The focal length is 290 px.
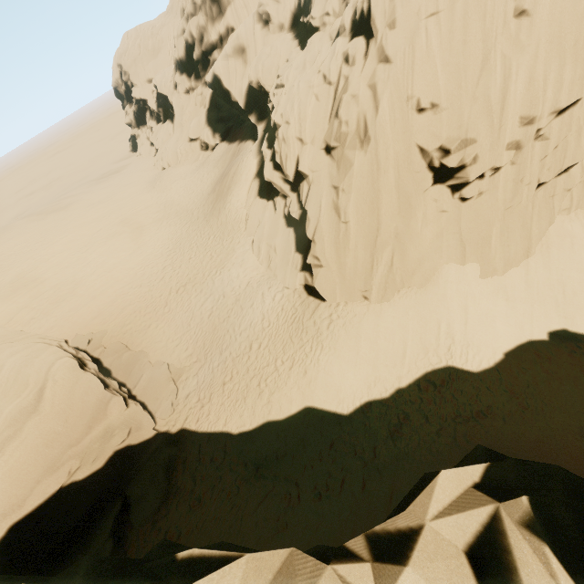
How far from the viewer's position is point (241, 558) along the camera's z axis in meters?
2.32

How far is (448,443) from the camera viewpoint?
9.38 m

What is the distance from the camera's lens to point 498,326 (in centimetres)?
1164

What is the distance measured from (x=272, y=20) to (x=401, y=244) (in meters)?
22.7

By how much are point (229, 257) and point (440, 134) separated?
12851 millimetres

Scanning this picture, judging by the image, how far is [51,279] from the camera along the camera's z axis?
2197 centimetres

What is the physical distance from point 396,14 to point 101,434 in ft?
66.8

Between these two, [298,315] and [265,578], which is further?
[298,315]

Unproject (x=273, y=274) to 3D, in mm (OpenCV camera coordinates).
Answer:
(-1063, -1011, 16594)

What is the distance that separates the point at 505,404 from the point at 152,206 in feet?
105

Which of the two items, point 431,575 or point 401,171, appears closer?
point 431,575

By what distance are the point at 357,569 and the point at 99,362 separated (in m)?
17.5

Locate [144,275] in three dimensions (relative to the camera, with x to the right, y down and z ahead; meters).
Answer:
(-10.72, -1.23, 21.25)

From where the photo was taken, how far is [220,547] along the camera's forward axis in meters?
2.76

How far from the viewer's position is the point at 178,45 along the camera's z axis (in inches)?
1403

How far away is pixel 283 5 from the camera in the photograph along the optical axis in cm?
2212

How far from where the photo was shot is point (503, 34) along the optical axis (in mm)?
10578

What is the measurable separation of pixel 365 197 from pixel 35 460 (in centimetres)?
1600

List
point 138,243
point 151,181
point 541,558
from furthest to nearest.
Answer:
point 151,181
point 138,243
point 541,558

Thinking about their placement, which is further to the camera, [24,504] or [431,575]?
[24,504]

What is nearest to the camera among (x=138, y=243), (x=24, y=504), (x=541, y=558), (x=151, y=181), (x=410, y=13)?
(x=541, y=558)

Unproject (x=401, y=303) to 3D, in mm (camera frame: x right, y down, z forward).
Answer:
(4704, 488, 12492)

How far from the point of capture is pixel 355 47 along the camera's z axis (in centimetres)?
1339
